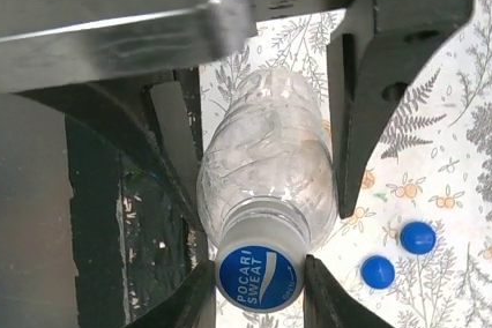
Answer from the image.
Panning a tight window horizontally from the bottle @ 267,199 toward the blue cap @ 377,270: is that a pan to the right or left?
Answer:
Right
With the camera turned upside down around its lens axis, which side of the bottle @ 267,199 would the blue cap @ 377,270 be on, left or right?
Answer:
Left
In OpenGL-style texture coordinates with v = 0 at the bottom of the image, which has the smaller v, the blue cap @ 377,270 or the bottle @ 267,199?
Answer:
The blue cap
